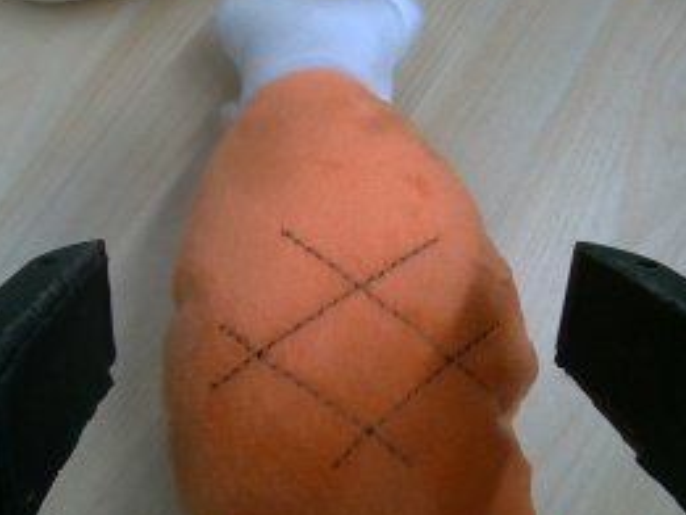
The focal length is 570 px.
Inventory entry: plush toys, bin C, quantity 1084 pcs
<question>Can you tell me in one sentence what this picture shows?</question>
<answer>An orange plush toy shaped like a drumstick, with dark crisscross stitching and a white end, lies on a light wood-grain surface between two black gripper fingers.</answer>
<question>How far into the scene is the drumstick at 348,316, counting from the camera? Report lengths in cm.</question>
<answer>10.3 centimeters</answer>
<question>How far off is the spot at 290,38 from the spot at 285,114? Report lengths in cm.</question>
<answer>2.6 centimeters</answer>
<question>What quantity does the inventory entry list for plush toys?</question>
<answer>1084 pcs</answer>
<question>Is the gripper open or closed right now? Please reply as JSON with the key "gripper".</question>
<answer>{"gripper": "open"}</answer>
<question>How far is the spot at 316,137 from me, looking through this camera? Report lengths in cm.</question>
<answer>11.7 centimeters</answer>
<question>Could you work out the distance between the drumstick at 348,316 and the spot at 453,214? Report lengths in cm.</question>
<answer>3.1 centimeters</answer>
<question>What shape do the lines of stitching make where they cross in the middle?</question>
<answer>The crossing lines make a diamond shape.</answer>
